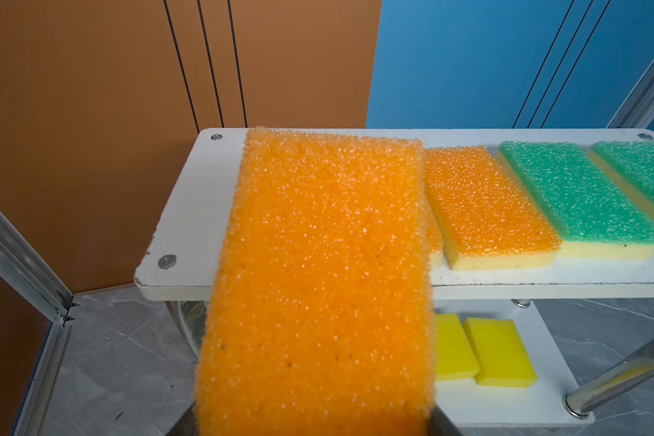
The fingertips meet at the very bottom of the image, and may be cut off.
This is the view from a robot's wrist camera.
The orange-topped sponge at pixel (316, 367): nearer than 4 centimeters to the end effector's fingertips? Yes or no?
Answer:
Yes
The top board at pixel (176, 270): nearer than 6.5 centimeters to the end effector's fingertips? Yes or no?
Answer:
No
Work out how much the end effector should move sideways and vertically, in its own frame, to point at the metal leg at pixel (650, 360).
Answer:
35.2 centimeters right and 16.3 centimeters down
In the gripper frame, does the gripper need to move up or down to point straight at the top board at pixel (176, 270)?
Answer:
Down
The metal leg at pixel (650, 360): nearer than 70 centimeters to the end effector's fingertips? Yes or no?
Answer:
Yes
